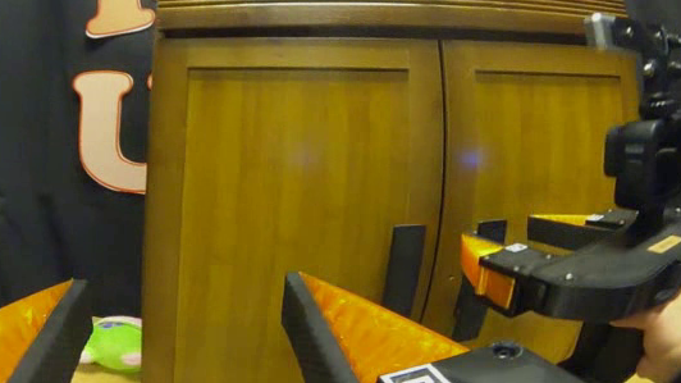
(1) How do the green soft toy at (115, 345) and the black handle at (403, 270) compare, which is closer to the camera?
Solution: black handle
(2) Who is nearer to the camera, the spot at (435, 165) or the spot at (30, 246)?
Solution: spot at (435, 165)
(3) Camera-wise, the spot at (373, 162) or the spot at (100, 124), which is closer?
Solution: spot at (373, 162)
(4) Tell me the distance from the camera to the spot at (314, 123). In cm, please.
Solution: 36.8
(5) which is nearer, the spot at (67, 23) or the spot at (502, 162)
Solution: spot at (502, 162)
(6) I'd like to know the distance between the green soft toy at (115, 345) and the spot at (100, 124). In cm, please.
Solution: 53.9
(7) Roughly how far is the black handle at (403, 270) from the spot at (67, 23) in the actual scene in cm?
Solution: 94.2
